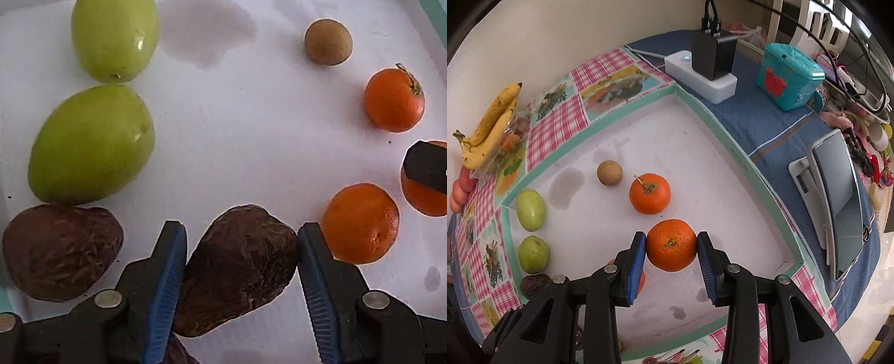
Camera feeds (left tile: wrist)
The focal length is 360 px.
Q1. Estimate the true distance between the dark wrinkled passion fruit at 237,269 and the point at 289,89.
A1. 10.8 cm

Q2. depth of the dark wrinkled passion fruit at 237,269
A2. 10.9 cm

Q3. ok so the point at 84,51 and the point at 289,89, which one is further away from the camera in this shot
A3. The point at 289,89

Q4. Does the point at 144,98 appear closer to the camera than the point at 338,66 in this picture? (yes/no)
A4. Yes

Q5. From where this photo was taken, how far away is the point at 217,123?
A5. 16.4 cm

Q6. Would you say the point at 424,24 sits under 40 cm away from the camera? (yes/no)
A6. Yes

